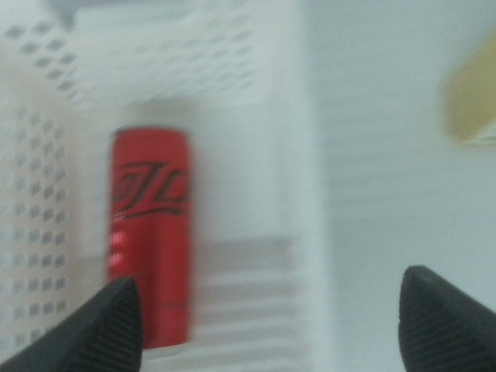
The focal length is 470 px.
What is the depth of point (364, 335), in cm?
33.3
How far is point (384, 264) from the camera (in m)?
0.340
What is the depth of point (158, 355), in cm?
28.7
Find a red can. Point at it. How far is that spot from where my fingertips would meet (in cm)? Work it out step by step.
Where the fingertips would meet: at (270, 307), depth ≈ 11.9 cm
Red can: at (148, 243), depth ≈ 26.6 cm
Forward = object depth - fingertip depth = 26.6 - 11.9 = 14.7 cm
Right of the fingertips ≈ -6.4 cm
Down from the fingertips ≈ 0.2 cm
Total distance = sqrt(forward^2 + right^2 + down^2) = sqrt(14.7^2 + (-6.4)^2 + 0.2^2) = 16.0 cm
